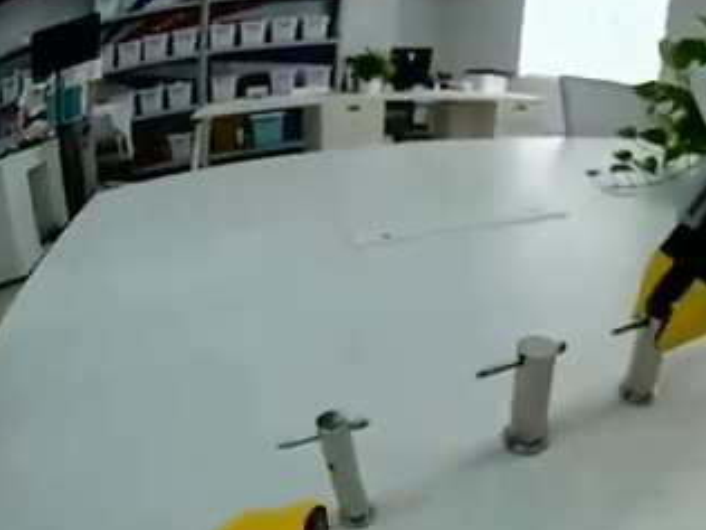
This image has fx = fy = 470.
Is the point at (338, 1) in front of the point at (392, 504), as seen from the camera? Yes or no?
No.
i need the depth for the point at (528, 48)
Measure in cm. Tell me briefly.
Maybe 395.7 centimetres.
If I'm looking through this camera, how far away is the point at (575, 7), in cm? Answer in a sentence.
It's roughly 326.9 centimetres from the lens.
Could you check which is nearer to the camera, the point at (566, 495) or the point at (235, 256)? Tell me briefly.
The point at (566, 495), by the look of it.
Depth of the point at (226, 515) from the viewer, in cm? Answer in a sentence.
I'd say 21.5 centimetres.
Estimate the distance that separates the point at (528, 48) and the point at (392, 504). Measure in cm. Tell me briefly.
Approximately 459.7 centimetres.
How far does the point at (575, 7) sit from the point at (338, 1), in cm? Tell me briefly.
Just about 266.2 centimetres.
